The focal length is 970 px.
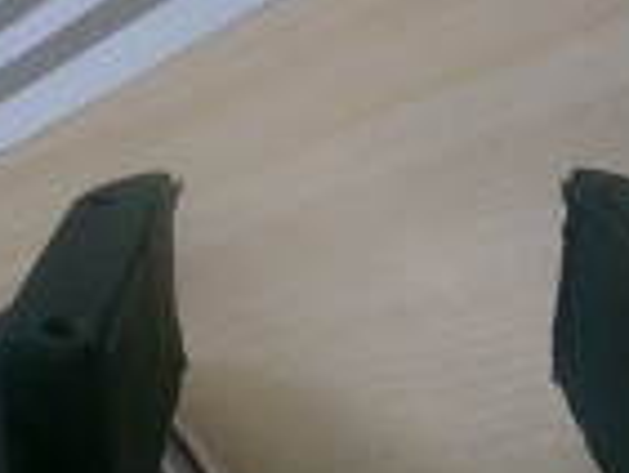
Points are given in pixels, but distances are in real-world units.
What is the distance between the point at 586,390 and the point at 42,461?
5.2 centimetres

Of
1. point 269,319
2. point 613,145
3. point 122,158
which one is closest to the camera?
point 613,145

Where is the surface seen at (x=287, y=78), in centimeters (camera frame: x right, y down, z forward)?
(-0.5, -3.1, 18.9)

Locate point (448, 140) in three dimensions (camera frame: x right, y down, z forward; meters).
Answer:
(0.022, -0.016, 0.162)

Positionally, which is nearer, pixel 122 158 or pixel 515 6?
pixel 515 6

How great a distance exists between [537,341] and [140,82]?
0.378 feet

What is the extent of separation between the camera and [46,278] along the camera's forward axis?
8.2cm

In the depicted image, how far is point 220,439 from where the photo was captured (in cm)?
18.1

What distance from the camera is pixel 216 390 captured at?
0.18 m

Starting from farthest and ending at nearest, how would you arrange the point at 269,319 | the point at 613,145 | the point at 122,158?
the point at 122,158 > the point at 269,319 > the point at 613,145

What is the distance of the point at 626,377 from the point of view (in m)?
0.09

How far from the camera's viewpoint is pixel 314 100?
7.21 inches

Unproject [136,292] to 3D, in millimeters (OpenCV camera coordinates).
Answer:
(-15, 5, 84)

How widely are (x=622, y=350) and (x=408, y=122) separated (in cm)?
8.7

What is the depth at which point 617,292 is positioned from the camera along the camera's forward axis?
0.286 ft

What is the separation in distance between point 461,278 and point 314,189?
36 mm

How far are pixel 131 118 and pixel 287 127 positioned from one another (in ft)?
0.16

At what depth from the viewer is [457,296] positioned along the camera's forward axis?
0.508ft

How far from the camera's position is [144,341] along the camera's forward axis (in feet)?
0.29

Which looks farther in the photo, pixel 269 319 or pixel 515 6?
pixel 269 319

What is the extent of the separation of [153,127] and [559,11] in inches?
3.78

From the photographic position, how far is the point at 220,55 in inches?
8.00

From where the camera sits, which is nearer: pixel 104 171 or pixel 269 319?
pixel 269 319
